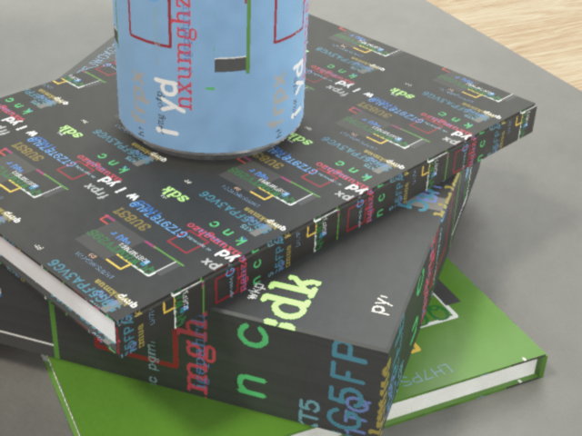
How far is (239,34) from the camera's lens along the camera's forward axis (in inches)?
12.48

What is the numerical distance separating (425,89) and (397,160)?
60 millimetres

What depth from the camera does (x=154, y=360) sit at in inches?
12.33

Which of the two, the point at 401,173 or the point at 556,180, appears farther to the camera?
the point at 556,180

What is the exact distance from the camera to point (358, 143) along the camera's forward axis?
1.176 ft

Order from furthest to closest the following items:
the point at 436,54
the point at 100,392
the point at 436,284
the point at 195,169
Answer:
the point at 436,54, the point at 436,284, the point at 195,169, the point at 100,392

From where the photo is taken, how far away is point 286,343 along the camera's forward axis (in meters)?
0.29

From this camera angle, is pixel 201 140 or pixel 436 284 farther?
pixel 436 284

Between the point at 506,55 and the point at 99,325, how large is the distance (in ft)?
1.21

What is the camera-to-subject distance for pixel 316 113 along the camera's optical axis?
1.235 feet

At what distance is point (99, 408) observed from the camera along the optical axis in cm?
31.0

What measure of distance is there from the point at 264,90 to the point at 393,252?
0.07 m

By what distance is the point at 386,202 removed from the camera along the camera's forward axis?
34.1cm

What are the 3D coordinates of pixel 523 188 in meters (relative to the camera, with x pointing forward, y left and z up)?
(0.454, -0.104, 0.013)

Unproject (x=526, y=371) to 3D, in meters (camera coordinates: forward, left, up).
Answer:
(0.344, -0.080, -0.052)

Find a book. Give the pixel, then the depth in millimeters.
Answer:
[228, 219], 313 millimeters

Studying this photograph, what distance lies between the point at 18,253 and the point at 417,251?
124 mm

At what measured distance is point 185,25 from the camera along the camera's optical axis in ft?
1.03
